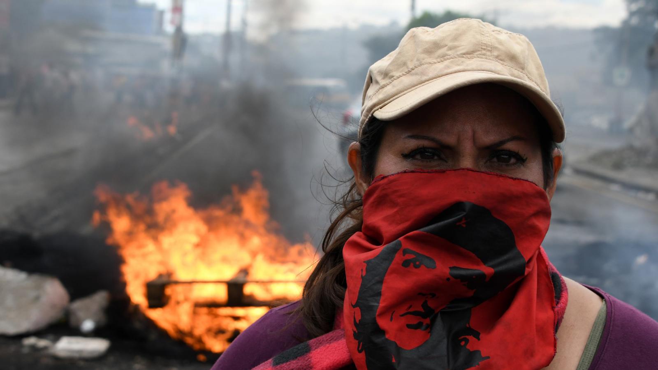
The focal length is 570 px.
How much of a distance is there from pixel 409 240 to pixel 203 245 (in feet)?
15.8

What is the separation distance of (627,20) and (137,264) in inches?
1131

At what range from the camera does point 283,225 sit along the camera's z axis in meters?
7.68

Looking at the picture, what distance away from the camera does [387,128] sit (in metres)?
1.38

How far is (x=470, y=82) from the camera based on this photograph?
3.94 ft

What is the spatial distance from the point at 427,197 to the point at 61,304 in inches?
189

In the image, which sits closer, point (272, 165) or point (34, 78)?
point (272, 165)

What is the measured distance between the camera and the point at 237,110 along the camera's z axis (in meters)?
19.7

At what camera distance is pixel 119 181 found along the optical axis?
1064 centimetres

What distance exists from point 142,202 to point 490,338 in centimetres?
776

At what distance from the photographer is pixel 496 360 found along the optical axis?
3.63ft

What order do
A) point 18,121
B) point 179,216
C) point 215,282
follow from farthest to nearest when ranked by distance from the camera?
point 18,121, point 179,216, point 215,282

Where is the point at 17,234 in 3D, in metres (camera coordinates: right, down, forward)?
(-3.91, 0.62, 7.15)

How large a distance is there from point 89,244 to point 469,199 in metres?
6.48

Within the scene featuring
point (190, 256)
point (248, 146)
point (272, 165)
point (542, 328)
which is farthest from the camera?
point (248, 146)

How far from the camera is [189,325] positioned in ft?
15.3

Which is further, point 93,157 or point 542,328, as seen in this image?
point 93,157

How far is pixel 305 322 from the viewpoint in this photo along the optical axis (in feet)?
4.65

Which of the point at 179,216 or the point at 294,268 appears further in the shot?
the point at 179,216

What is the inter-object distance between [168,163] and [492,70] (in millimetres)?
12660

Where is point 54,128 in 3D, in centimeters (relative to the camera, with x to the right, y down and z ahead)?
(-828, -172, 1716)

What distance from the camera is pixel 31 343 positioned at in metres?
4.61

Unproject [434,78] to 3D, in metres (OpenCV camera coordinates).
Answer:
(0.23, -0.24, 1.26)
